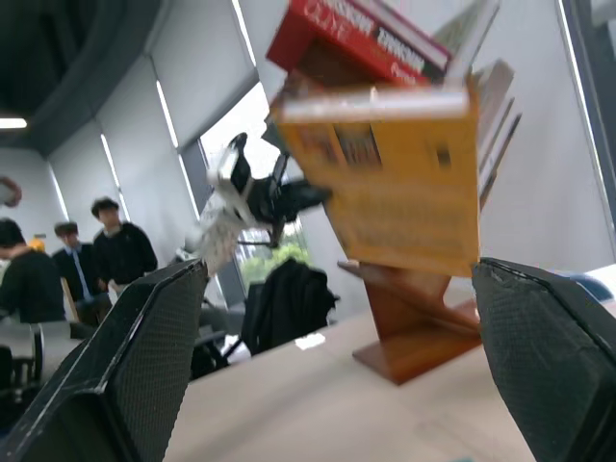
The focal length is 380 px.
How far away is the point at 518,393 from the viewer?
0.078 m

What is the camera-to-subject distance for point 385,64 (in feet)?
1.621

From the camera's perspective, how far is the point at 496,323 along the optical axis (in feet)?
0.290

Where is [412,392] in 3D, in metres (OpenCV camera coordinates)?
(0.148, 0.218, 0.510)

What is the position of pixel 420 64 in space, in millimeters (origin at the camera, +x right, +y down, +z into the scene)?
(160, -225, 512)

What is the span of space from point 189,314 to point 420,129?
0.701 ft

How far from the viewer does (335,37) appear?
0.470m

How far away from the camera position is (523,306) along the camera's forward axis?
77mm

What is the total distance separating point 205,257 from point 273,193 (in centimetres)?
13.5

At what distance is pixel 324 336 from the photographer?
2.729 feet

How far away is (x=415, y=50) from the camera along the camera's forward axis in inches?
20.14

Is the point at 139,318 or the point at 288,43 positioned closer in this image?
the point at 139,318

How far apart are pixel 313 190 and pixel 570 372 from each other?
32.7 centimetres

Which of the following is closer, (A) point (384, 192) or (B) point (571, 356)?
(B) point (571, 356)

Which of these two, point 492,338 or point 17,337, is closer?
point 492,338

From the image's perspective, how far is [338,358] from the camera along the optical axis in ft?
2.265
